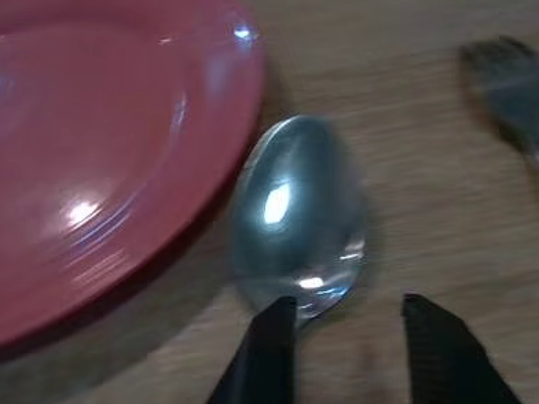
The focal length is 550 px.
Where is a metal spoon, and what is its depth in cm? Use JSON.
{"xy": [299, 205], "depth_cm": 14.8}
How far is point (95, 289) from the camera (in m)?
0.148
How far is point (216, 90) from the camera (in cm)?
18.7
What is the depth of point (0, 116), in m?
0.215
